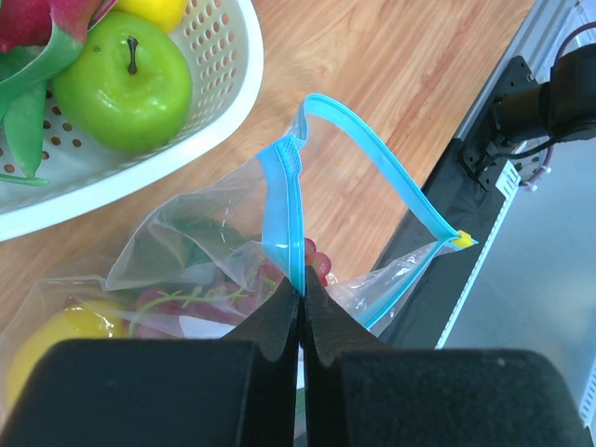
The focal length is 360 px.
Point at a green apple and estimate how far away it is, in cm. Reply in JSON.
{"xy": [125, 92], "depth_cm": 20.4}
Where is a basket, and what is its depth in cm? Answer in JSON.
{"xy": [218, 37], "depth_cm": 24.7}
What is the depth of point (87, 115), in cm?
20.1
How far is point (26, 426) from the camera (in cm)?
2.9
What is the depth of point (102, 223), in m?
0.261
